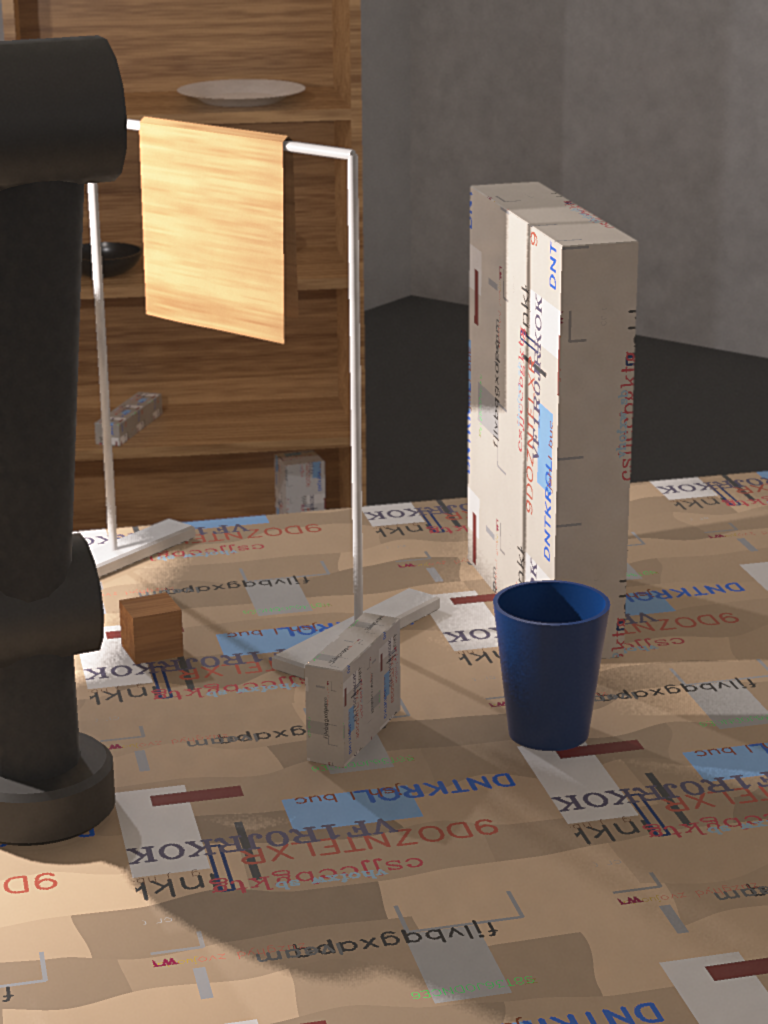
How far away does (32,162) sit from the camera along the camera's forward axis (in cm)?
101.5

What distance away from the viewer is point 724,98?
4.812 meters

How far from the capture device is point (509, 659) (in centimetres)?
133.2

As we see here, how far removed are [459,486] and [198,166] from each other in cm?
263.3

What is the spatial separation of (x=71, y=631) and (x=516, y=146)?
4.143 metres

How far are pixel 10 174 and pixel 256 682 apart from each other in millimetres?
528

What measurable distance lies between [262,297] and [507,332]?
181 millimetres

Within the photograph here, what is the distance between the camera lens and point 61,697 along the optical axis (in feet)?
4.041

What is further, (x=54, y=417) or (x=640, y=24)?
(x=640, y=24)

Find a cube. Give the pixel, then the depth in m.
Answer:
[151,628], 1.476 m

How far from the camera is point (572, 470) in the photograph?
56.12 inches

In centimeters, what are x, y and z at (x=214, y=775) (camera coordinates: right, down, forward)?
(-10.8, 16.9, 131.9)

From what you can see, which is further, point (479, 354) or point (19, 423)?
point (479, 354)

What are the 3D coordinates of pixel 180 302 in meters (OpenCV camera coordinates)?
(-0.150, -0.155, 1.524)

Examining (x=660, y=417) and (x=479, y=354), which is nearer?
(x=479, y=354)

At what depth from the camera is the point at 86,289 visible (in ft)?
10.849

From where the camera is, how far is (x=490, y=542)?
1.598m

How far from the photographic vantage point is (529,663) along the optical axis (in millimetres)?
1321

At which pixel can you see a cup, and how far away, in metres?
(550, 660), 1.316 metres
